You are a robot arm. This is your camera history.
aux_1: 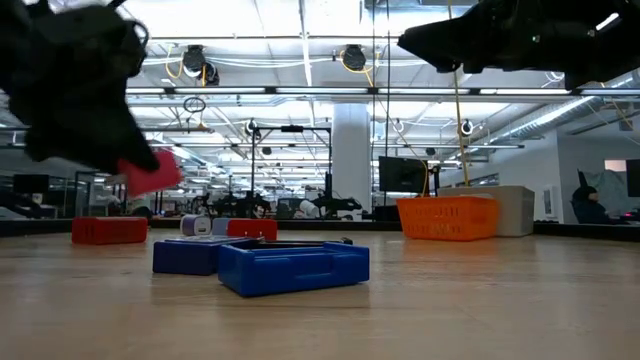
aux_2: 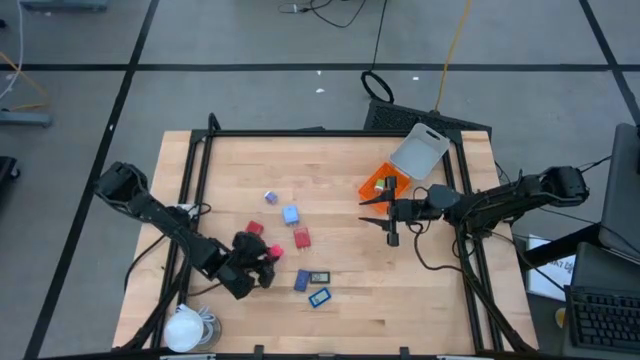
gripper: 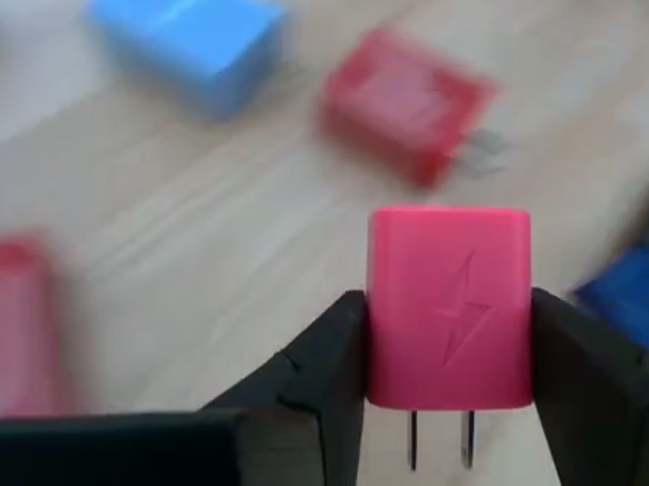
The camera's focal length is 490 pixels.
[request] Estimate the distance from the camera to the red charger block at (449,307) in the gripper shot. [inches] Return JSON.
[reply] {"estimate_in": 3.5}
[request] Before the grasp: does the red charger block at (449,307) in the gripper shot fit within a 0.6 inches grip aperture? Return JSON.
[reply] {"estimate": false}
